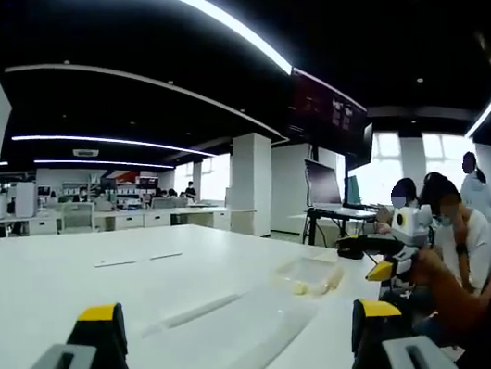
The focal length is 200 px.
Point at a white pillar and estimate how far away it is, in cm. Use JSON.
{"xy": [252, 149], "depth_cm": 452.1}
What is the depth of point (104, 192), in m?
4.89
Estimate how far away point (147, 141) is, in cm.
475.7
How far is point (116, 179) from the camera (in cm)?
526.8
